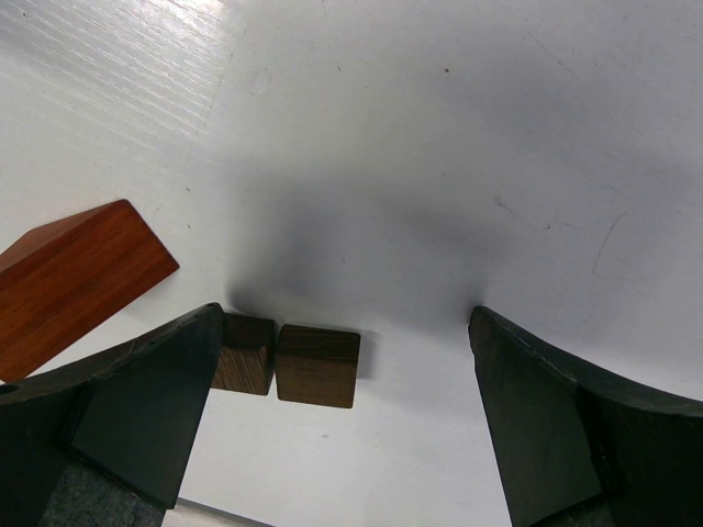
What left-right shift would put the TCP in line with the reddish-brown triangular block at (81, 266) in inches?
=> 3.1 inches to the left
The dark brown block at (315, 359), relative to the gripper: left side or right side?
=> left
